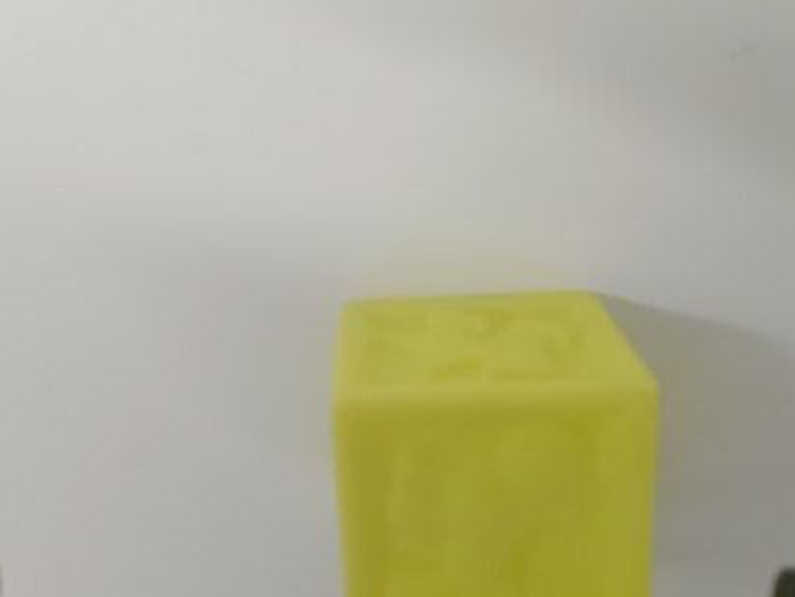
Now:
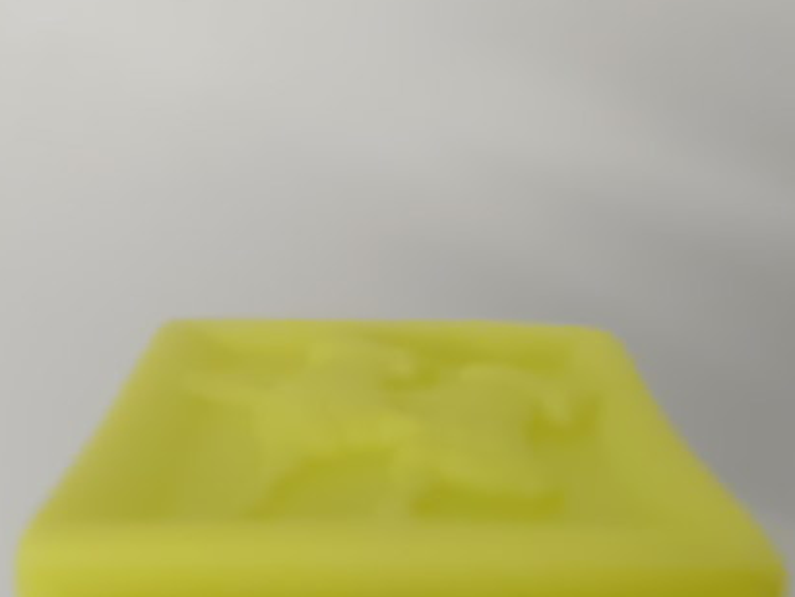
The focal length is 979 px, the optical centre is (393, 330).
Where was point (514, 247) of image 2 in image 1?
hidden
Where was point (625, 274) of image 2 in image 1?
out of view
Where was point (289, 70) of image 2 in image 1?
[299, 193]
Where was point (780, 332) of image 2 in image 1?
out of view
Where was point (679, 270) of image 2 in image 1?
out of view
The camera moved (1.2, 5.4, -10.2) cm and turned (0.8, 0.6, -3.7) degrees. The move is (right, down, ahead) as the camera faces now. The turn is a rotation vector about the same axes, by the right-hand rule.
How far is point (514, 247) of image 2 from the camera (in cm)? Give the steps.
Match in image 1: hidden, so can't triangulate
Depth ≈ 31.7 cm
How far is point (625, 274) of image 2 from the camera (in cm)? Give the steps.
Match in image 1: out of view, so can't triangulate
Depth ≈ 31.9 cm
